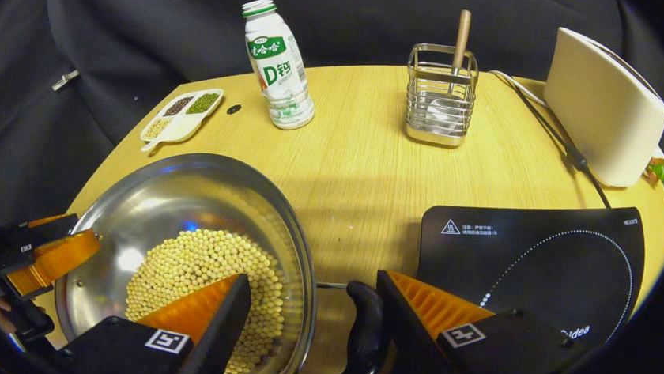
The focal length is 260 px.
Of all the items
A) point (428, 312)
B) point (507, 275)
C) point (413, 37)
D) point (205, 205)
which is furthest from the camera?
point (413, 37)

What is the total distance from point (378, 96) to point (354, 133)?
106 millimetres

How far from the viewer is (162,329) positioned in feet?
0.234

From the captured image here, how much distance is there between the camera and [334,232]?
0.236 meters

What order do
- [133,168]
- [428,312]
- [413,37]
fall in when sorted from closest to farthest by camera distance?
[428,312]
[133,168]
[413,37]

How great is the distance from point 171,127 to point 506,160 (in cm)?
52.7

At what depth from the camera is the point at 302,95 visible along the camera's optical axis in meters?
0.314

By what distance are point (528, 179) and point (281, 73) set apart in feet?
1.083

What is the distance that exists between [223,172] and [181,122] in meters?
0.290

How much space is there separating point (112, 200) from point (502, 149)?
0.449m

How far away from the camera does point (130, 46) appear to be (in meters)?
0.414

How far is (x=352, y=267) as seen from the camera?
0.210 meters

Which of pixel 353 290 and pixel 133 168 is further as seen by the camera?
pixel 133 168

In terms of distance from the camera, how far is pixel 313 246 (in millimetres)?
229

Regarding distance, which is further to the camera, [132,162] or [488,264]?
[132,162]

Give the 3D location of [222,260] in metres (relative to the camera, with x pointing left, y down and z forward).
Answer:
(0.094, 0.075, 0.198)

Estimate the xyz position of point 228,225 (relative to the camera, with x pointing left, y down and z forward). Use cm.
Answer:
(9.2, 4.1, 21.2)

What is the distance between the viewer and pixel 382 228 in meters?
0.230

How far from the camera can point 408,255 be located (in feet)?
0.687

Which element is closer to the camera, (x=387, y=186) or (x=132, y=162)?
(x=387, y=186)

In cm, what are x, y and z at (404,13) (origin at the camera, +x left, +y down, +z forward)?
(-17.5, -43.1, 42.5)

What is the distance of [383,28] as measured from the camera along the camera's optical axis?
1.530 feet

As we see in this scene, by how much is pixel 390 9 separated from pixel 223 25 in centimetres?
40.8
